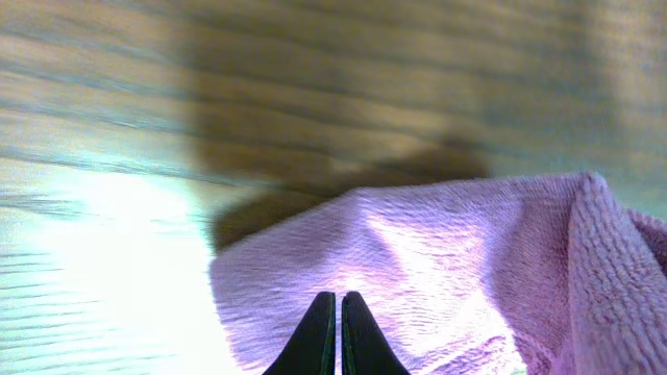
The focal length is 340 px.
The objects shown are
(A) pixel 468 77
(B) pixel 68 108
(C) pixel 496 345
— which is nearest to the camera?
(B) pixel 68 108

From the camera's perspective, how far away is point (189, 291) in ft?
0.40

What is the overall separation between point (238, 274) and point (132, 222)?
38 mm

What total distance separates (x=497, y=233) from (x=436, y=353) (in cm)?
5.8

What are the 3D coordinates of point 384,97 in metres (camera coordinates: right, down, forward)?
(0.017, -0.032, 0.120)

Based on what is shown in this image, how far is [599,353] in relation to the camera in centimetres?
9.9

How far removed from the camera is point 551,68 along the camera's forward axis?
0.14 m

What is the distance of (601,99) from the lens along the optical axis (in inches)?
5.80

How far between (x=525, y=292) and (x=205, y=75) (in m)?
0.14

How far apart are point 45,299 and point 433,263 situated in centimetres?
13.2

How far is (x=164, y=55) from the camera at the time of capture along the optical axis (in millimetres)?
98

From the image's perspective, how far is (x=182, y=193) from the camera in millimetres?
110

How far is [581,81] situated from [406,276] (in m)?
0.11

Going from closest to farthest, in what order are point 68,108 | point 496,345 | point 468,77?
point 68,108 → point 468,77 → point 496,345

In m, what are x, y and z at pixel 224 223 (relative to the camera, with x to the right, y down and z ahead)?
(-0.038, 0.012, 0.117)

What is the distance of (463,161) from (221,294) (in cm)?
10.5

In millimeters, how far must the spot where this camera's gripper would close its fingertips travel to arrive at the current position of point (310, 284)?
26

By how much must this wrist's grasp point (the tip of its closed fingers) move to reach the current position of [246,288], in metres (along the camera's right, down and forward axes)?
(-0.030, 0.001, 0.022)

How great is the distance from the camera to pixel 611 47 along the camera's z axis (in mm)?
141

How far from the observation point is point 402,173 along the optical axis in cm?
13.1

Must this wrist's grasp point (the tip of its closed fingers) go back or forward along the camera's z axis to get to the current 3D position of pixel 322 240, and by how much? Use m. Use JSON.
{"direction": "forward", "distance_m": 0.024}

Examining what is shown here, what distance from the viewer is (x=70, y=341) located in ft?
0.37

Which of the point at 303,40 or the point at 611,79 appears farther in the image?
the point at 611,79

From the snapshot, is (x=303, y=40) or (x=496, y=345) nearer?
(x=303, y=40)

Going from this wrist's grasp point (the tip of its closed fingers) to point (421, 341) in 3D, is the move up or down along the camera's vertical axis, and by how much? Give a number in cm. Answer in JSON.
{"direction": "down", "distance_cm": 3.0}

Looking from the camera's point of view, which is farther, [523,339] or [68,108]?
[523,339]

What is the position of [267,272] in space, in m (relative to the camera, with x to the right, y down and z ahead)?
(-0.024, 0.029, 0.118)
